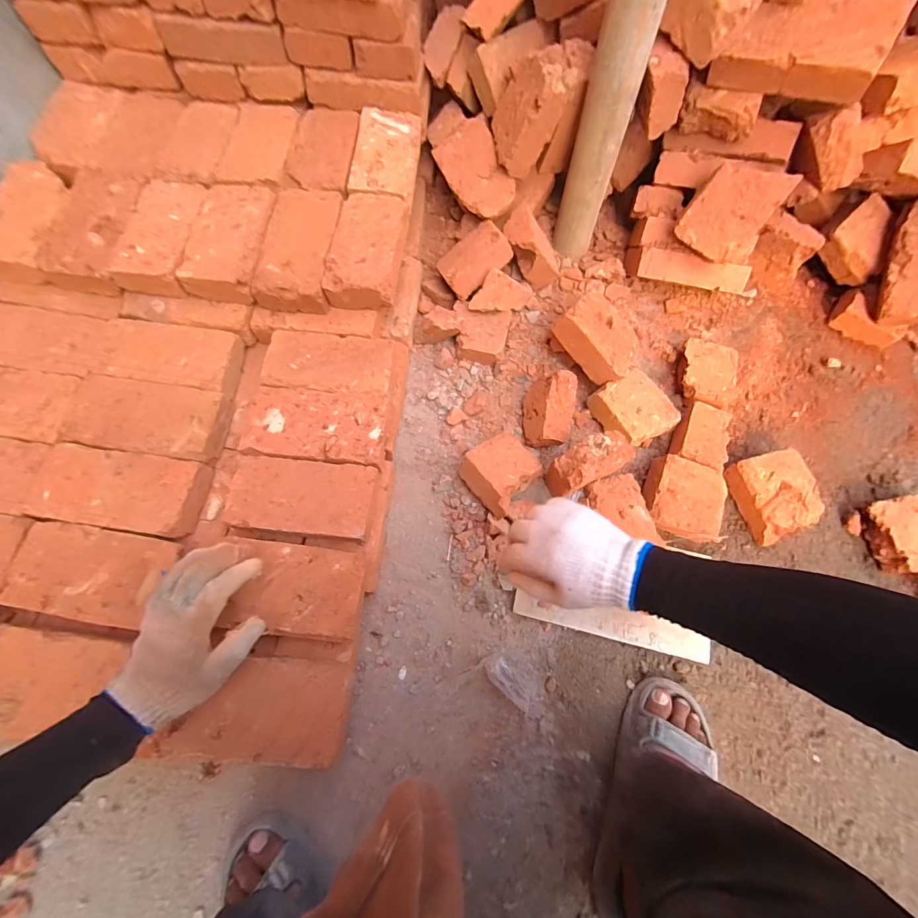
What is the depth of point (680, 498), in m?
0.612
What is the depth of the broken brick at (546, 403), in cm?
66.7
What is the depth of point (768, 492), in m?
0.623
